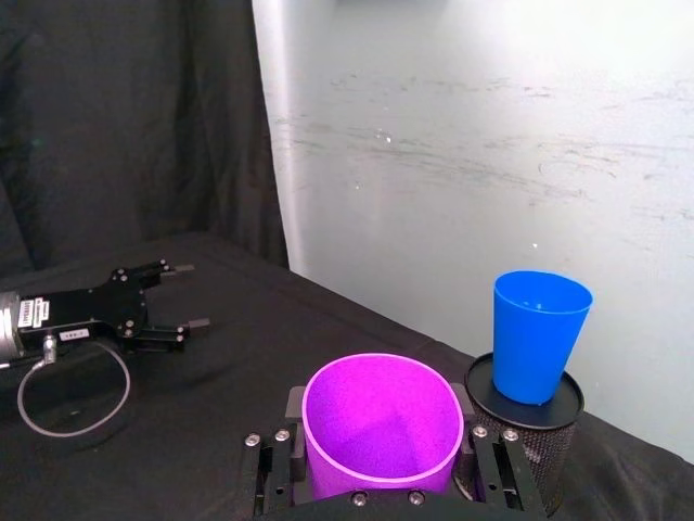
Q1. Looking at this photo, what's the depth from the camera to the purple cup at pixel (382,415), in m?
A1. About 0.17 m

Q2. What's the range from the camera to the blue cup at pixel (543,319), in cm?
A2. About 27 cm

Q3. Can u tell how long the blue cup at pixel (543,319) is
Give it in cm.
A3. About 9 cm

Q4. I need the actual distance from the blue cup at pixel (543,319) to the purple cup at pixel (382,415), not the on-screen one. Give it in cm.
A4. About 15 cm

